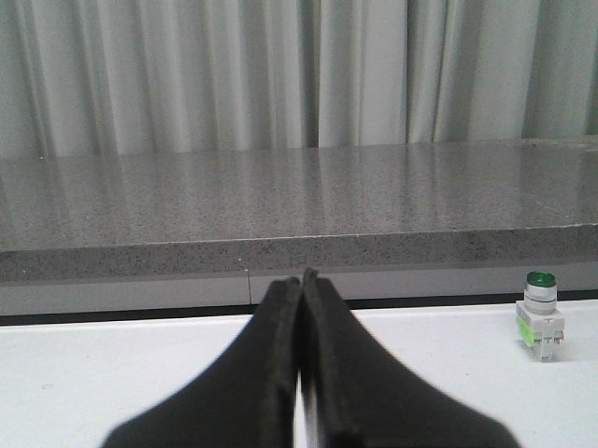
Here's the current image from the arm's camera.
Prompt: How far does the point at (x=271, y=77) lie from the point of view of this shot? Use a full sentence.
Response: Judging by eye, the point at (x=271, y=77) is 44.1 inches from the camera.

Prompt: Tell me the distance between the camera and the point at (x=266, y=130). Use a full sentence.
Response: The distance between the camera and the point at (x=266, y=130) comes out to 45.8 inches.

Prompt: the point at (x=387, y=270) vs the point at (x=118, y=134), which is further away
Use a full sentence.
Response: Of the point at (x=387, y=270) and the point at (x=118, y=134), the one sitting further away is the point at (x=118, y=134).

Prompt: Estimate how far the point at (x=266, y=130) lies from the point at (x=271, y=77) in the physical scene. Use a full sentence.
Response: The point at (x=271, y=77) and the point at (x=266, y=130) are 5.2 inches apart.

Prompt: Looking at this photo, what's the depth of the point at (x=581, y=130)? Use a full sentence.
Response: Looking through the camera, the point at (x=581, y=130) is about 45.9 inches away.

Prompt: Which is farther away in this picture, the point at (x=6, y=395) or the point at (x=566, y=98)? Use a full sentence.
Response: Of the point at (x=6, y=395) and the point at (x=566, y=98), the one with the larger depth is the point at (x=566, y=98).

